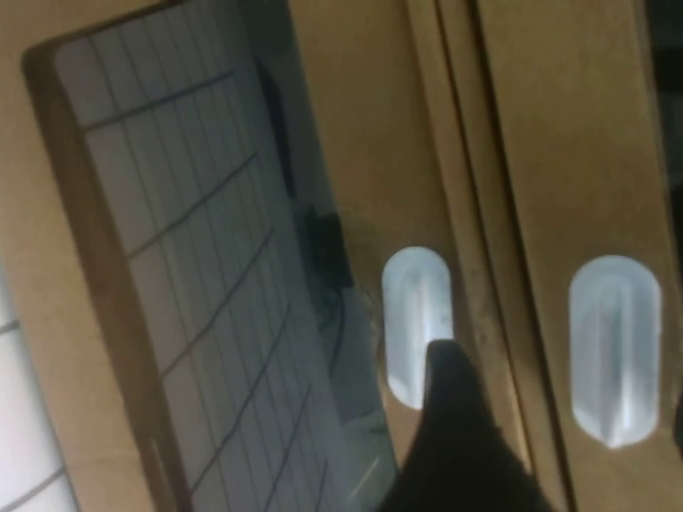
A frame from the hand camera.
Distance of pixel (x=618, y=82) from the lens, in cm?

Its depth is about 12.3 cm.

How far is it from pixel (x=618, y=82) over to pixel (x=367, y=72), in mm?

51 mm or so.

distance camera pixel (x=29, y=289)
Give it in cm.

Roughly 19.1 cm from the viewpoint.

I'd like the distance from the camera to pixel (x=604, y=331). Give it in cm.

Roughly 13.0 cm.

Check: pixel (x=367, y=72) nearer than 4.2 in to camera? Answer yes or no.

no

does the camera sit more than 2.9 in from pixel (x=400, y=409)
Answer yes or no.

yes

